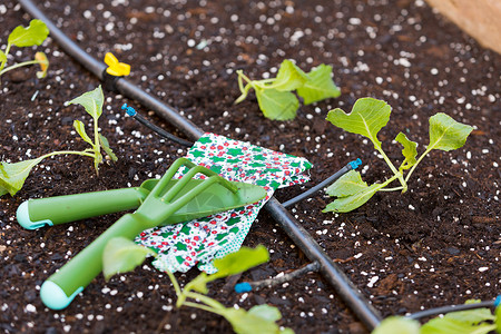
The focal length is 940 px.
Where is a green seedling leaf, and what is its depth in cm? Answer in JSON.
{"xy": [363, 118], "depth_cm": 105.3}
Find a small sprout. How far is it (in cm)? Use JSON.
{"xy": [370, 128], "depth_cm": 106.2}
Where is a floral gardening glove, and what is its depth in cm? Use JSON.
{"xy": [225, 223], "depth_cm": 103.2}
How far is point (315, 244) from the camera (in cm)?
101.3
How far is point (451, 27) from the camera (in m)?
1.417
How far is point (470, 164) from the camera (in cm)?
115.9
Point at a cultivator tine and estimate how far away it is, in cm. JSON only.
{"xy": [190, 176], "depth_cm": 98.8}
